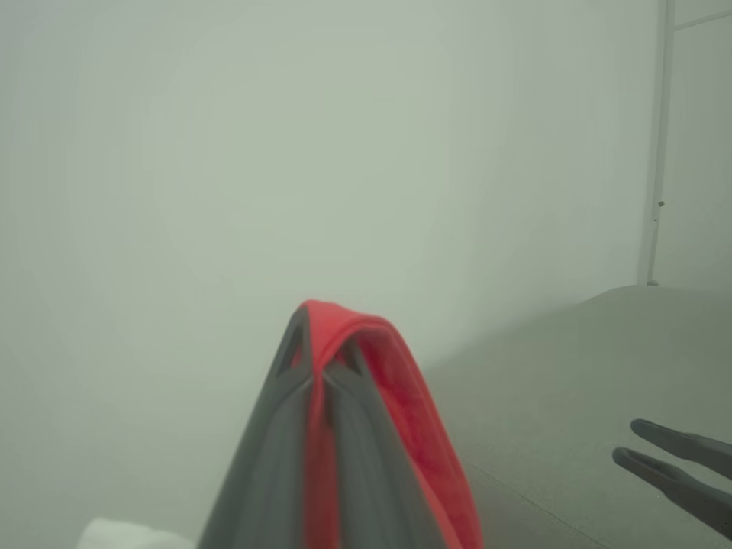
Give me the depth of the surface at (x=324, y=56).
62.7 cm
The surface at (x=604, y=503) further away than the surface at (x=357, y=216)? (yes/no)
no
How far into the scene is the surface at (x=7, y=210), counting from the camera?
40.2 cm
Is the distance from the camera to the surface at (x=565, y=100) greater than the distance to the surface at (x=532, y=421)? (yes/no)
yes
